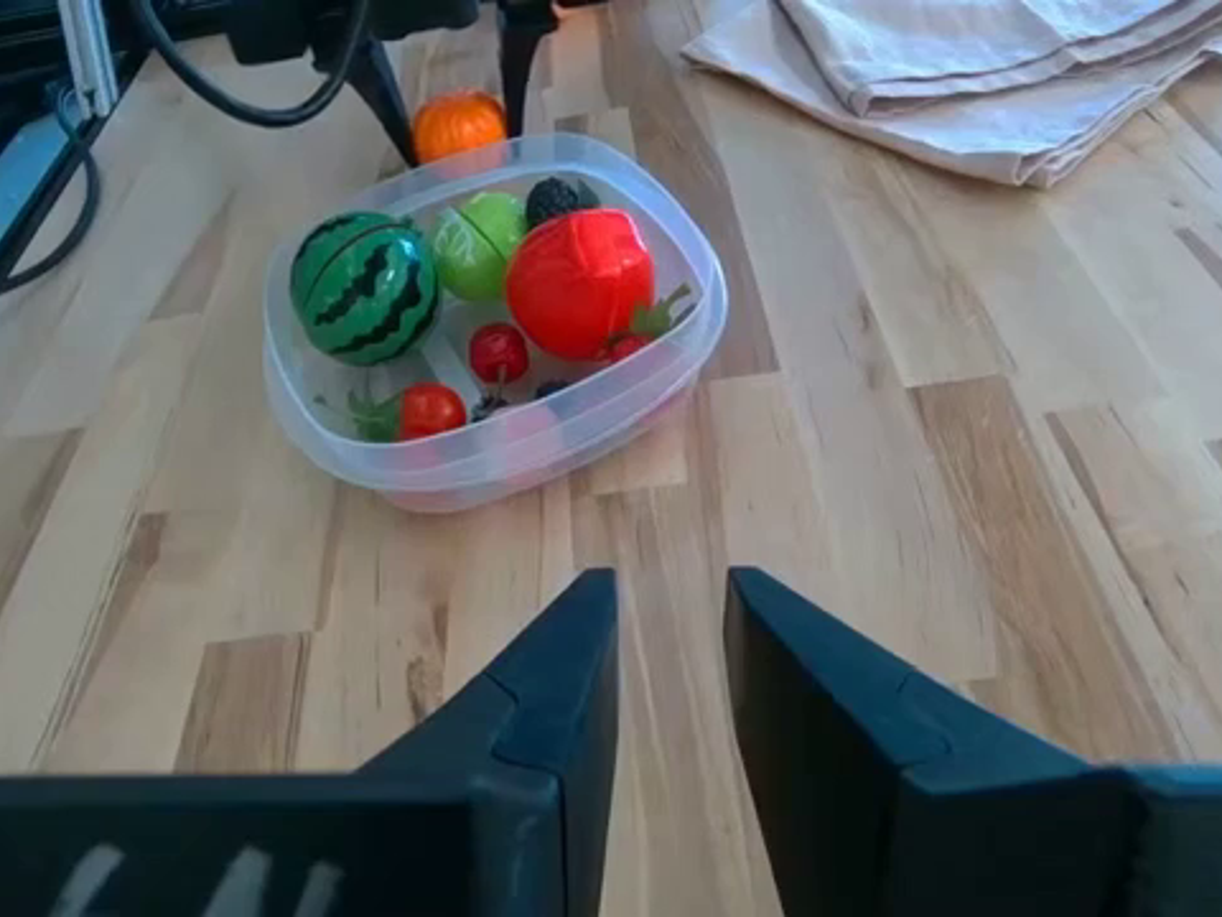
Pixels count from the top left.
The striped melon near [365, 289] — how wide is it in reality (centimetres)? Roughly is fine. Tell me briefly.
The real width of the striped melon near [365, 289] is roughly 5 centimetres.

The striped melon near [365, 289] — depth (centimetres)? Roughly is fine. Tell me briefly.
The striped melon near [365, 289] sits 30 centimetres from the camera.

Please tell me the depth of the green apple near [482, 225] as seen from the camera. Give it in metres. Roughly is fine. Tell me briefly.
From where the picture was taken, the green apple near [482, 225] is about 0.32 metres away.

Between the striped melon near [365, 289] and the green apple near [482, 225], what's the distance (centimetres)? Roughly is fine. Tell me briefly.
Straight-line distance, the striped melon near [365, 289] to the green apple near [482, 225]: 5 centimetres.

